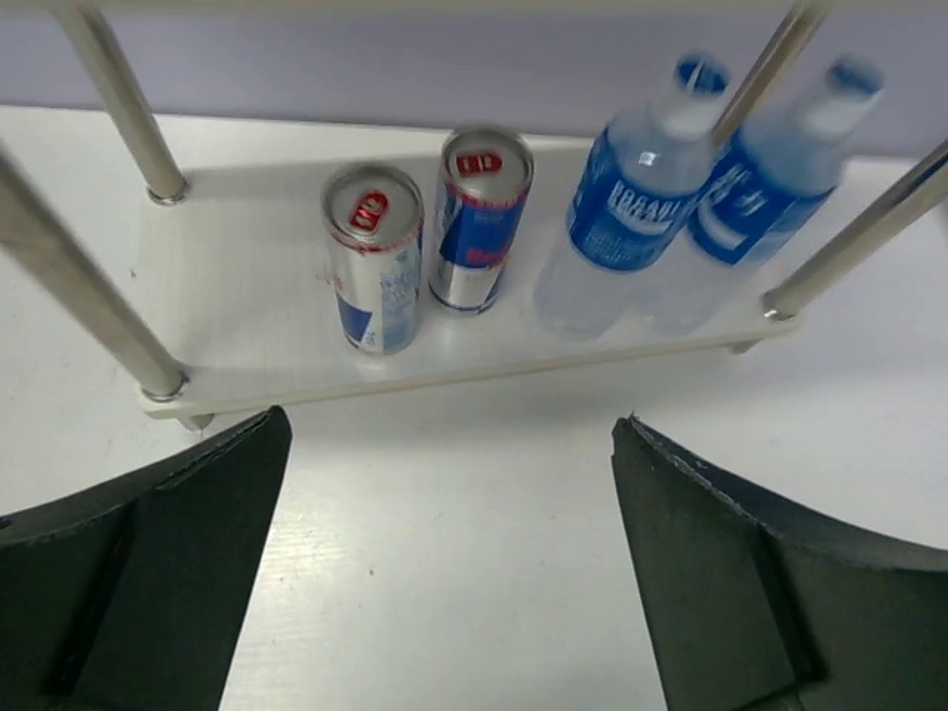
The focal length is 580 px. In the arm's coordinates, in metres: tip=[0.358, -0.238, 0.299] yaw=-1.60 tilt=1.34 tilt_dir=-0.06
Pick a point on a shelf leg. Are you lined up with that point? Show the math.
Shelf leg: at (94, 40)
Spot straight below the gripper: (404, 563)
Gap right in the image ≈ -0.187 m
Gap up in the image ≈ 0.233 m
Image right, in the arm's axes = (cos(yaw), sin(yaw)) = (cos(-1.60), sin(-1.60)) = (-0.029, -1.000)
Image up, in the arm's axes = (-sin(yaw), cos(yaw)) = (1.000, -0.029)
Move = gap right * image right + gap up * image up = -0.187 * (-0.029, -1.000) + 0.233 * (1.000, -0.029) = (0.238, 0.180) m
Target = tip + move = (0.358, -0.238) + (0.238, 0.180) = (0.596, -0.058) m
Length of the move = sqrt(0.238^2 + 0.180^2) = 0.298 m
Lined up (within 0.02 m)? 0.298 >= 0.02, so no
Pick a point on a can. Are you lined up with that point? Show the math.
Can: at (374, 214)
Spot straight below the gripper: (404, 563)
Gap right in the image ≈ -0.032 m
Gap up in the image ≈ 0.145 m
Image right, in the arm's axes = (cos(yaw), sin(yaw)) = (cos(-1.60), sin(-1.60)) = (-0.029, -1.000)
Image up, in the arm's axes = (-sin(yaw), cos(yaw)) = (1.000, -0.029)
Move = gap right * image right + gap up * image up = -0.032 * (-0.029, -1.000) + 0.145 * (1.000, -0.029) = (0.146, 0.028) m
Target = tip + move = (0.358, -0.238) + (0.146, 0.028) = (0.504, -0.210) m
Length of the move = sqrt(0.146^2 + 0.028^2) = 0.149 m
Lined up (within 0.02 m)? 0.149 >= 0.02, so no
